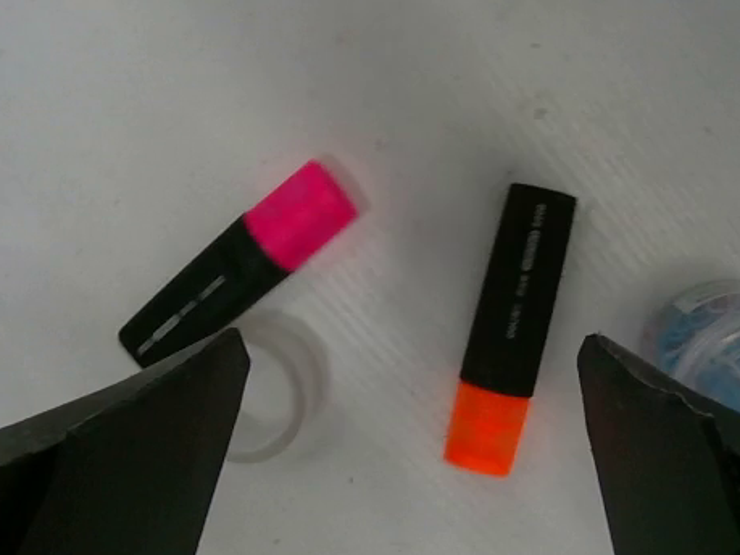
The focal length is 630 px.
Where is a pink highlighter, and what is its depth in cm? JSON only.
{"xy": [273, 239], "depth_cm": 22.1}
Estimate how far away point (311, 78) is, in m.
0.225
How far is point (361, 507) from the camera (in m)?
0.254
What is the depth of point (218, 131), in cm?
23.2
